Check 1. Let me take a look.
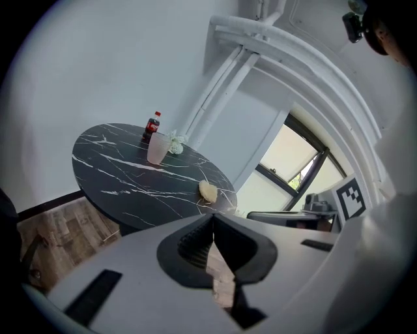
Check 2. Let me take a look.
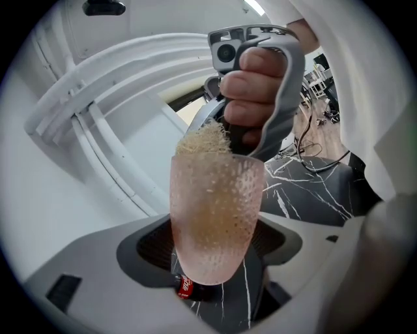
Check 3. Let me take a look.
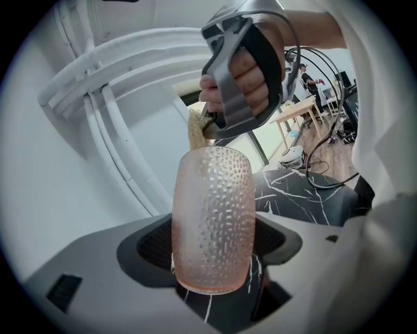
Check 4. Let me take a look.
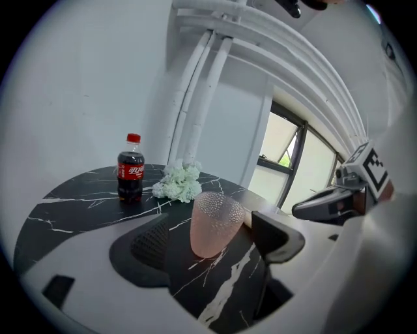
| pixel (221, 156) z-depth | 920 mm |
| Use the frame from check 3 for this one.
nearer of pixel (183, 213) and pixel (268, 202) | pixel (183, 213) |
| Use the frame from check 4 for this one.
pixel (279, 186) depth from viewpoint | 1408 mm |
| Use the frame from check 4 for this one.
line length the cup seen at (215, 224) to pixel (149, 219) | 71 mm |
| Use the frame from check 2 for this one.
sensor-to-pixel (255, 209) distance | 77 mm |
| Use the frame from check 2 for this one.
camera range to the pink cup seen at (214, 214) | 68 mm |
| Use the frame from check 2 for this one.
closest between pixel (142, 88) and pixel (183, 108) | pixel (142, 88) |
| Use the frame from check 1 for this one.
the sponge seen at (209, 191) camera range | 341 mm |
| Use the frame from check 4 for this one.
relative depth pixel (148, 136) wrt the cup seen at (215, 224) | 631 mm |
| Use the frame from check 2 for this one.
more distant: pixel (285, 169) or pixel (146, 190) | pixel (146, 190) |
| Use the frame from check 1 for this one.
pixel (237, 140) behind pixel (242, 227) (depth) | 969 mm |
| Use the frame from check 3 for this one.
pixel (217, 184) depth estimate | 75 mm |
